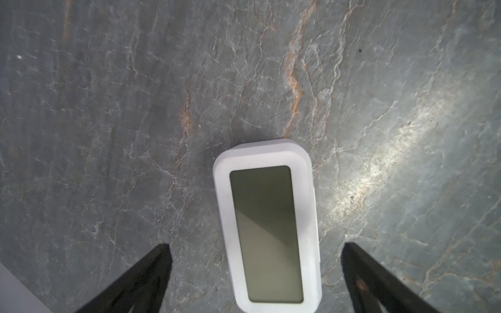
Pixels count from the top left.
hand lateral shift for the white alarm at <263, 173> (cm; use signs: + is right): +0.8
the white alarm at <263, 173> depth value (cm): 12.1
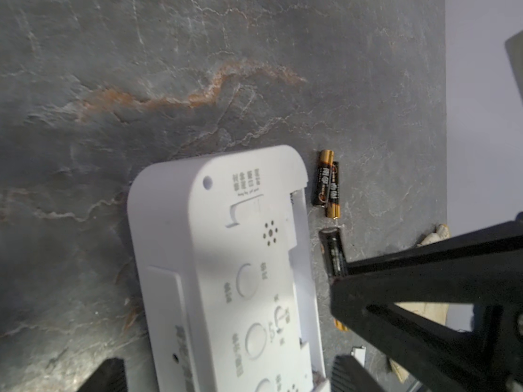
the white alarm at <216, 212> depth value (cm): 10.8
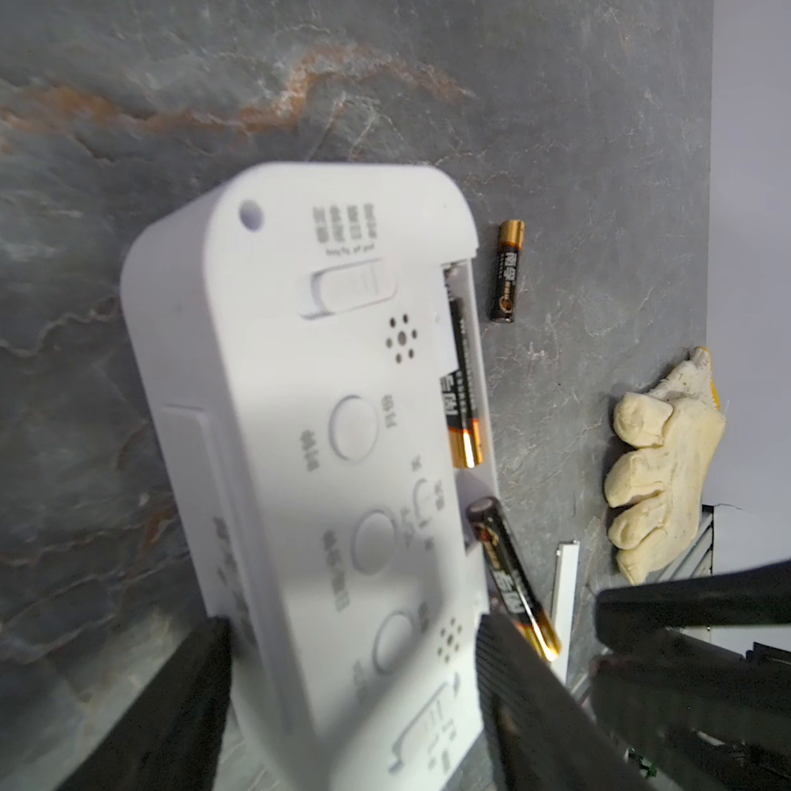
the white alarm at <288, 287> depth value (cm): 7.3
